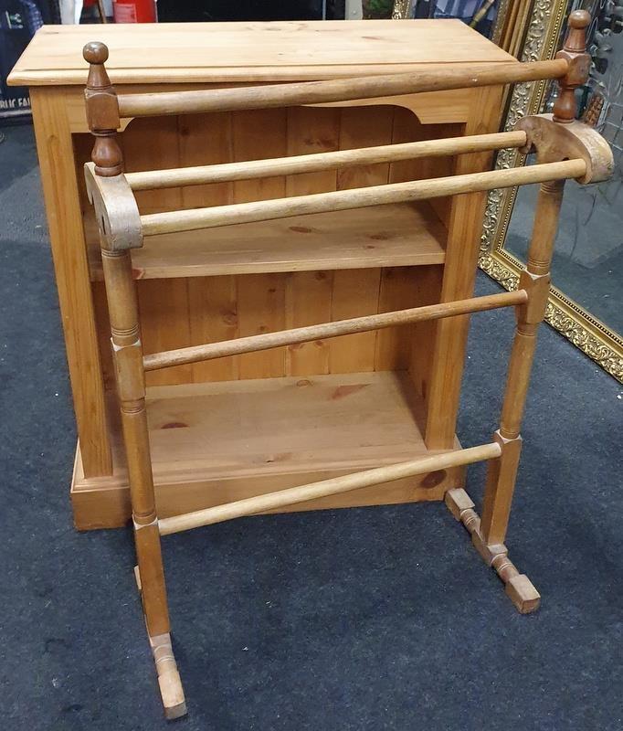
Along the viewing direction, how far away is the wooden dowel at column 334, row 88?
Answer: 167.4 centimetres
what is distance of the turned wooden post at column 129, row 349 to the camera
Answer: 175.1 centimetres
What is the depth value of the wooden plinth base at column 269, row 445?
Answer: 230.7 centimetres
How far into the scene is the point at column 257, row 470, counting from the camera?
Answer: 225.0 centimetres
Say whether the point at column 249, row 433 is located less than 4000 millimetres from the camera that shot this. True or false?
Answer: true
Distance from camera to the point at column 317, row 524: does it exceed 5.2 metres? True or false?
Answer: false
